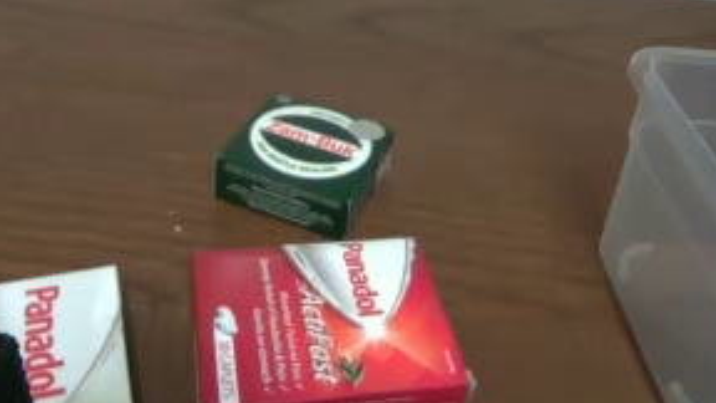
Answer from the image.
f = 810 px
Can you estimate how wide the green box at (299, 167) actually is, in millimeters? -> Around 68 millimeters
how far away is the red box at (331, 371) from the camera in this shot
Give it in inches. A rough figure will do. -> Around 10 inches
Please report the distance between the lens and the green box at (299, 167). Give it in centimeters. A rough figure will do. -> Around 36 centimeters
